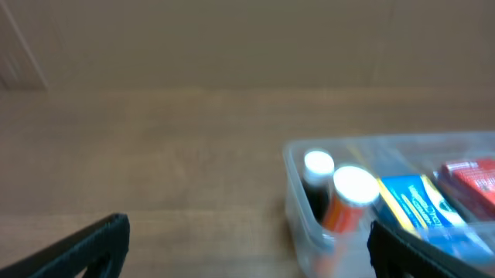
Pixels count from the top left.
> Left/right offset of the container near (x=410, y=154) with respect to the end effector?
right by 20.9 cm
> fingertips—the white ribbed cap near (x=319, y=161) distance?
16.7 cm
> Checking: how far is the container near (x=410, y=154) from my camera right now?
32.1 cm
